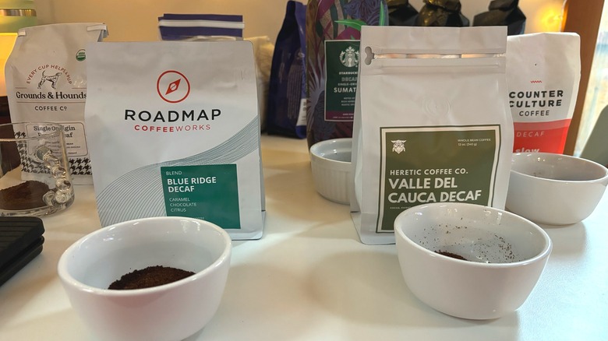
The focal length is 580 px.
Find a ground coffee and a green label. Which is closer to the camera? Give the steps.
Ground coffee: pixel (150, 277), depth ≈ 44.0 cm
Green label: pixel (436, 167), depth ≈ 52.9 cm
Comparison: 44.0 < 52.9
Closer: ground coffee
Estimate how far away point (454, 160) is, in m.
0.530
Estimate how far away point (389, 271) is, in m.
0.487
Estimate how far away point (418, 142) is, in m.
0.526
